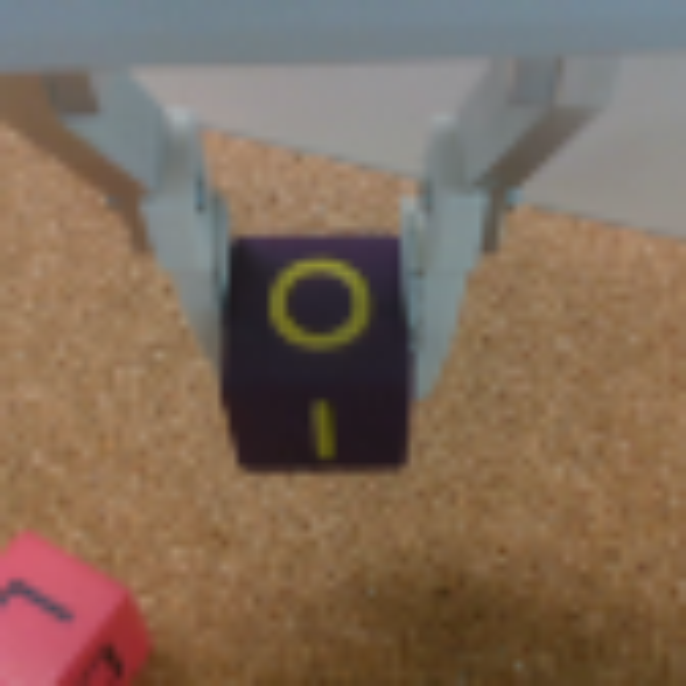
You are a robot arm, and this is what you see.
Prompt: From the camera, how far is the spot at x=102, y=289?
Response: 34.0 centimeters

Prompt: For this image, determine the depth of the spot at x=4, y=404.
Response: 30.2 centimeters

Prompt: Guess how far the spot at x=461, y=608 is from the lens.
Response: 25.6 centimeters

